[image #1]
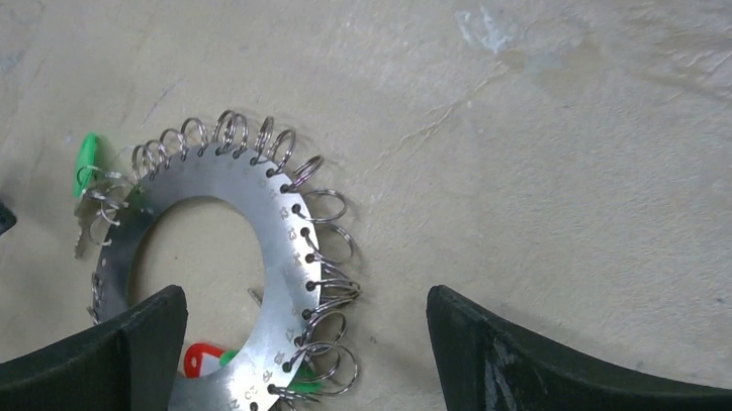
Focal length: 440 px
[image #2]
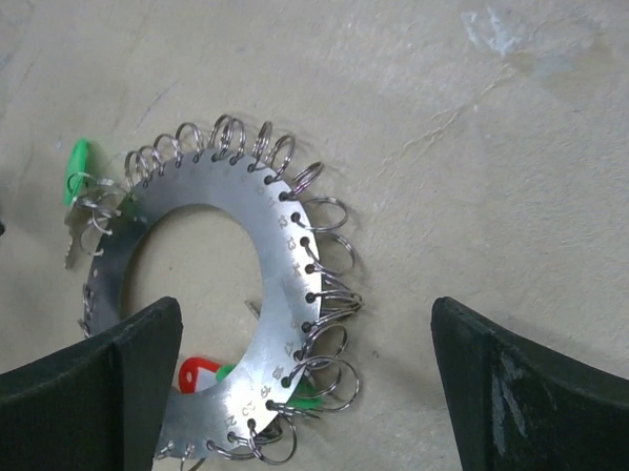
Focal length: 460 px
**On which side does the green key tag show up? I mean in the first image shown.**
left

